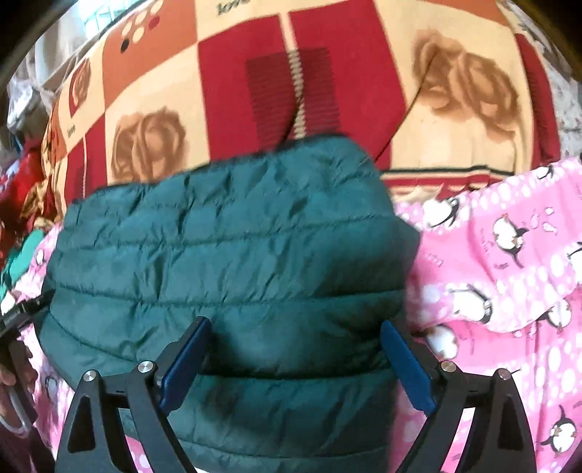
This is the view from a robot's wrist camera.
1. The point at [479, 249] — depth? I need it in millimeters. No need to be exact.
It's about 180 millimeters away.
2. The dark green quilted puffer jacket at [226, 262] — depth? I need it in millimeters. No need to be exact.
It's about 138 millimeters away.
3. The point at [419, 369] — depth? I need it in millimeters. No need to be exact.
It's about 69 millimeters away.
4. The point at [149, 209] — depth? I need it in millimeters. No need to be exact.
It's about 167 millimeters away.
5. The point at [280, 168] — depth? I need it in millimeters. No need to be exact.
It's about 174 millimeters away.
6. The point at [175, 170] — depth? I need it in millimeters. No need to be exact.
It's about 283 millimeters away.
